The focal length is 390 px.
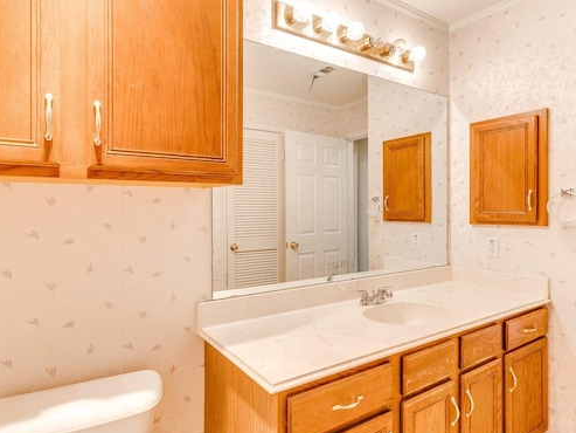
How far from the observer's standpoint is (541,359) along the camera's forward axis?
1.92 meters

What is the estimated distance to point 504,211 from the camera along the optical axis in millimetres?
2116

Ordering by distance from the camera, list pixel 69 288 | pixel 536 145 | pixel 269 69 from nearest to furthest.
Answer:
pixel 69 288 → pixel 269 69 → pixel 536 145

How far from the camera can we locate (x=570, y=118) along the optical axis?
6.12ft

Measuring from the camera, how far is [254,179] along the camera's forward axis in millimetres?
1650

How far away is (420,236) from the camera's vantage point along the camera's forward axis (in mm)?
2256

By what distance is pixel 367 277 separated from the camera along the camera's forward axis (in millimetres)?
1955

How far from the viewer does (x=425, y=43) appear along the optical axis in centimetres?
224

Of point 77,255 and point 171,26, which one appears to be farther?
point 77,255

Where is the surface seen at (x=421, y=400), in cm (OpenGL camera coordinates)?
(47, -65, -137)

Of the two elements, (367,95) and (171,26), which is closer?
(171,26)

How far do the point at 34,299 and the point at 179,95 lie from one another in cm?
75

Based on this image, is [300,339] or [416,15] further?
[416,15]

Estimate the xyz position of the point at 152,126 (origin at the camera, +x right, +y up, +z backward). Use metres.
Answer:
(-0.36, 0.23, -1.03)

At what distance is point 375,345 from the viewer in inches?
50.5

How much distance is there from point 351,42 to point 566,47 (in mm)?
1054

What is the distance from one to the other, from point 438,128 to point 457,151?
183mm

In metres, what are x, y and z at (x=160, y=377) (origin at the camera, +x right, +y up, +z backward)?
(-0.44, -0.56, -1.35)

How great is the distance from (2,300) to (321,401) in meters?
0.97

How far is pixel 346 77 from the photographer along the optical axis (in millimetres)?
1906

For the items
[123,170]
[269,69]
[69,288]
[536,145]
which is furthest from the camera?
[536,145]

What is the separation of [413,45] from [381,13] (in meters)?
0.28

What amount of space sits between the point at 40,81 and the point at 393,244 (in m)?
1.76
